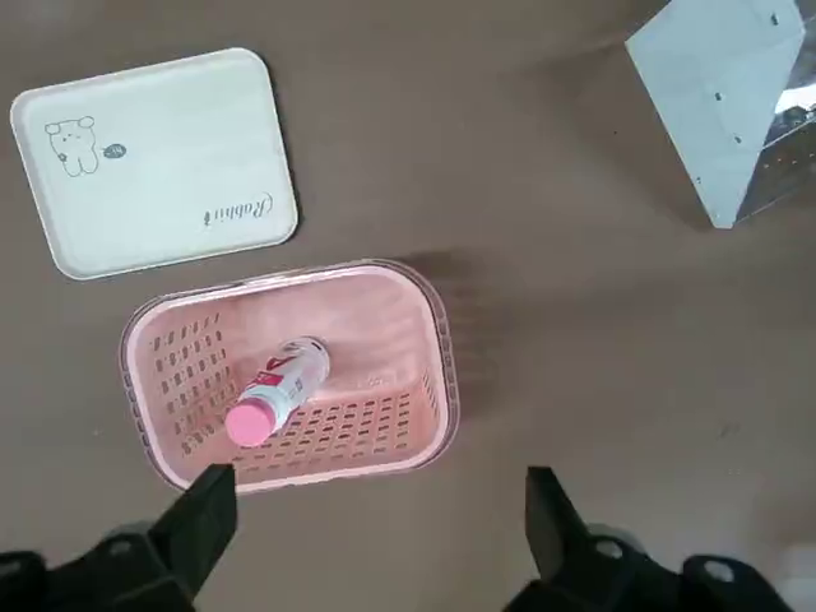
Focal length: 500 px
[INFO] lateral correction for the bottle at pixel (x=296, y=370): left
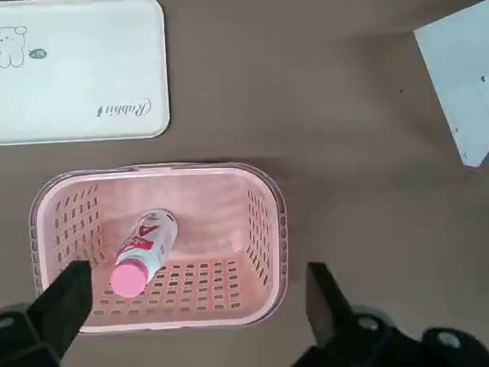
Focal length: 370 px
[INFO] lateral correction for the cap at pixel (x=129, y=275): left
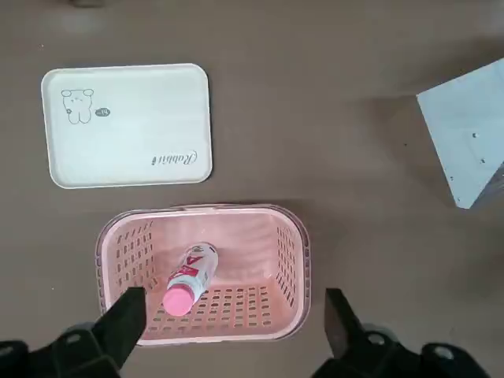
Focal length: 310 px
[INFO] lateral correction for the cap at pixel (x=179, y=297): left
